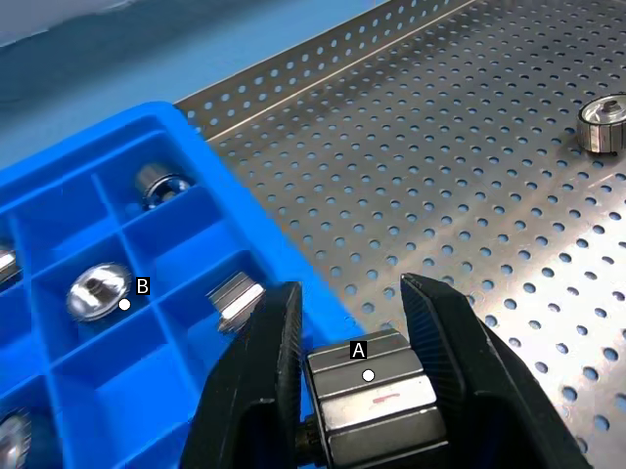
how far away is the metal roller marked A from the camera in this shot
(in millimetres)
81
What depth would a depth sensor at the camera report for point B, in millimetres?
217
